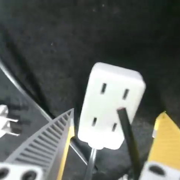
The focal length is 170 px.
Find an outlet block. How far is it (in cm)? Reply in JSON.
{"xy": [113, 101], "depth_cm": 9.2}
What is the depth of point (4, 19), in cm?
10.9
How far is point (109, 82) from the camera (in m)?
0.088
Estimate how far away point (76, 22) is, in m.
0.102
